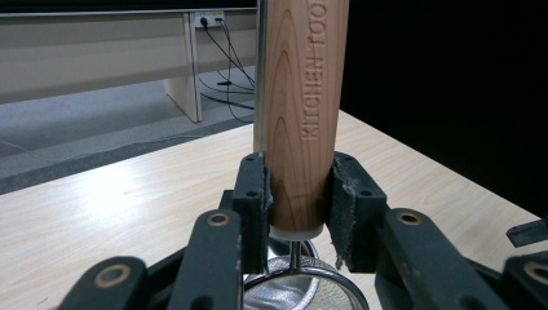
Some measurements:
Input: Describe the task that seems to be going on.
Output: The gripper seems to be picking up or putting down a kitchen utensil at a table.
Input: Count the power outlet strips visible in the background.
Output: Just one.
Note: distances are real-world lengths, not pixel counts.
Input: From the spot at pixel (485,195), how far is the spot at pixel (326,14)?
Output: ~54.6 cm.
Input: What's the length of the vector from the handle located at (304,116) to the spot at pixel (525,242)?
Output: ~38.1 cm.
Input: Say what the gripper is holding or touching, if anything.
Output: The gripper is holding the wooden handle of a kitchen tool.
